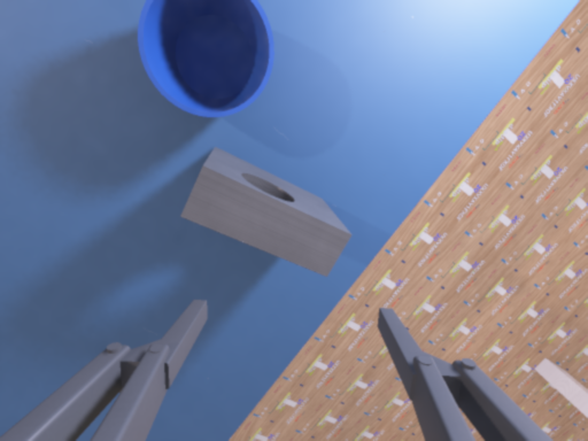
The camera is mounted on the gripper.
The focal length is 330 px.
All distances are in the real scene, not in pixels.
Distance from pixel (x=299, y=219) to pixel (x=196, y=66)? 0.186 m
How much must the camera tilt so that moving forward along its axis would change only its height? 21°
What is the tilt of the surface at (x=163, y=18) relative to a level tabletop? 81°
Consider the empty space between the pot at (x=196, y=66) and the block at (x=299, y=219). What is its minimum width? 0.033 m
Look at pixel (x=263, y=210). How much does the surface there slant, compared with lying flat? 0°
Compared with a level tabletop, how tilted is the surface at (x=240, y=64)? 0°
